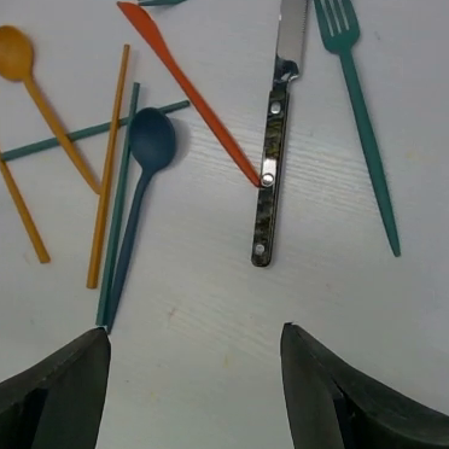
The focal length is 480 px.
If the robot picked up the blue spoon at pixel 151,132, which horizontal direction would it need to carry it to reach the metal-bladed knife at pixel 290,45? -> right
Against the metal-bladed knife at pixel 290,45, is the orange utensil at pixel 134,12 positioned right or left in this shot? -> left
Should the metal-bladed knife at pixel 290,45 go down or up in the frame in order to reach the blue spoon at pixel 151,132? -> down
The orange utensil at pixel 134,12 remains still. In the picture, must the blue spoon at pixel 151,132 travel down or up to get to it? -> up
